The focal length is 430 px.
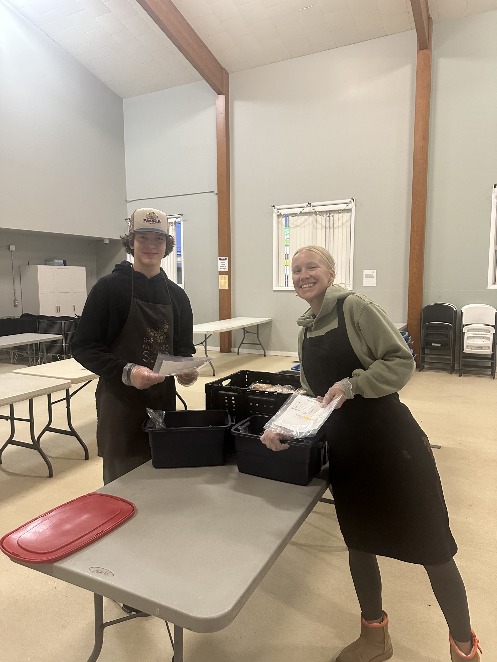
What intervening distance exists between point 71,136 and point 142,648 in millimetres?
8507

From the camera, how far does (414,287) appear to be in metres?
6.72

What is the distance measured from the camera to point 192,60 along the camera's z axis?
7004mm

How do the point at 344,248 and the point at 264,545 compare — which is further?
the point at 344,248

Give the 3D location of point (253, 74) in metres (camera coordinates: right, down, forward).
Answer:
(0.09, -4.62, 7.73)

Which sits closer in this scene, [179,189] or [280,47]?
[280,47]

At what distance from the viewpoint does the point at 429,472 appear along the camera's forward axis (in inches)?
55.7

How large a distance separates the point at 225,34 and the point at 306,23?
4.34ft

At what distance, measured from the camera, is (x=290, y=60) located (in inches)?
292

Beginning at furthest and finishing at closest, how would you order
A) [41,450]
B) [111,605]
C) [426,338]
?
[426,338] → [41,450] → [111,605]

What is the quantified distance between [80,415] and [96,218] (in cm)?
525

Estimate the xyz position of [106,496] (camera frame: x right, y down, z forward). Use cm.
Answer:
(-44, 51, 133)

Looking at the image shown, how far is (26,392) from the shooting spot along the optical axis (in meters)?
2.96

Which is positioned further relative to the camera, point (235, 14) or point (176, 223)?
point (176, 223)

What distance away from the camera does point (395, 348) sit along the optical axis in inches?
55.3

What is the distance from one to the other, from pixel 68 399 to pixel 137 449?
2.06 meters

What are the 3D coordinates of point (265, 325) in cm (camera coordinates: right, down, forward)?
(32, -10, 812)

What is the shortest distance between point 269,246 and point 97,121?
4.31 meters

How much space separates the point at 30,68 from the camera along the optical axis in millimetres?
7285

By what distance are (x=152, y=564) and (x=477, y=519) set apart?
230cm

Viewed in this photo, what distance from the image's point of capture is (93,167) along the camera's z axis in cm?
850

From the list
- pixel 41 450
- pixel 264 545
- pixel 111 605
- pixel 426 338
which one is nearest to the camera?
pixel 264 545

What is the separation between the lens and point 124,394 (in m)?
1.85
